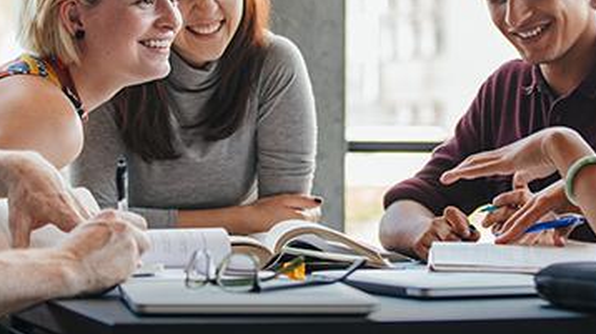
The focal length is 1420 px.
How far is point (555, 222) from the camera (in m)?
2.32
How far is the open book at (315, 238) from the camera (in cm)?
227.1
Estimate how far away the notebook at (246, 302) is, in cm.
140.0
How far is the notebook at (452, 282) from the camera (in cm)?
166.9
